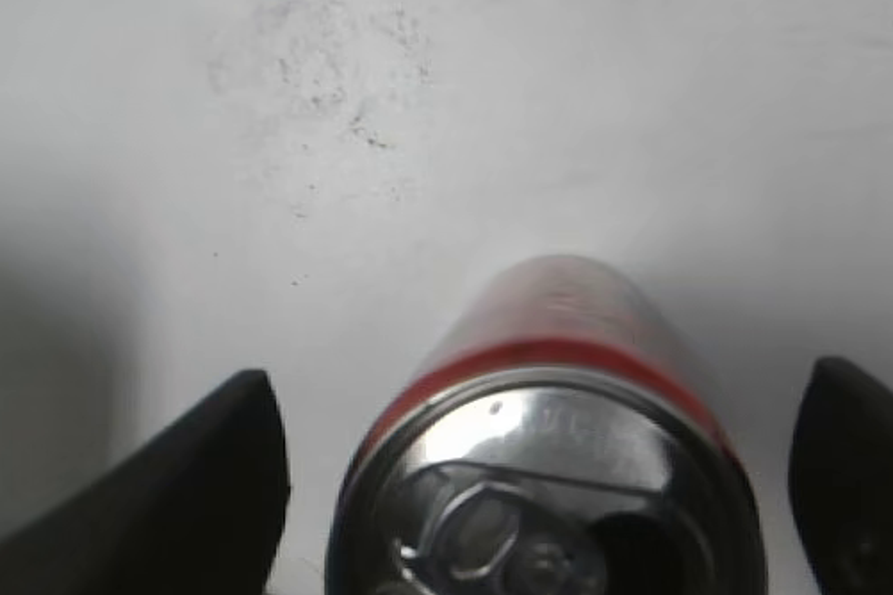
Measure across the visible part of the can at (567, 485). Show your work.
Real size ≈ 5.2 cm
Edges: (343, 485), (747, 485)
Size in pixels = 747 - 343 = 404 px
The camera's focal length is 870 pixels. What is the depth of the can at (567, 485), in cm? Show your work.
Depth = focal length · real size / size in pixels = 870 · 5.2 / 404 = 11.2 cm
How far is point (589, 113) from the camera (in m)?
0.248
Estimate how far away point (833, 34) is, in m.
0.246
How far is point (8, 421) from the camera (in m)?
0.253
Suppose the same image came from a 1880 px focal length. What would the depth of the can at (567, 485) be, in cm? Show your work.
Depth = focal length · real size / size in pixels = 1880 · 5.2 / 404 = 24.2 cm
